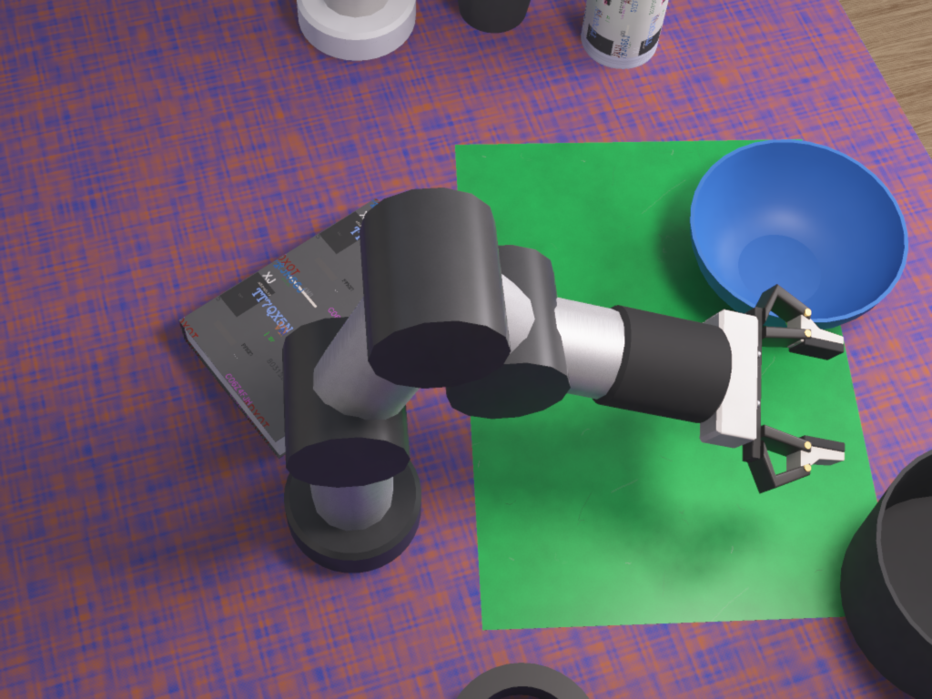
Given the bowl @ x=798, y=230 and the spot at x=847, y=10, the farther one from the lens is the spot at x=847, y=10.
Given the spot at x=96, y=130 and the spot at x=436, y=256, the farther one from the lens is the spot at x=96, y=130.
The distance from the camera to the spot at x=863, y=215 is 1107 millimeters.
Along the camera's viewing axis, the spot at x=734, y=244 is 1125 millimeters out.
Going straight from the bowl @ x=798, y=230 to the spot at x=734, y=244 covers 57 millimeters.
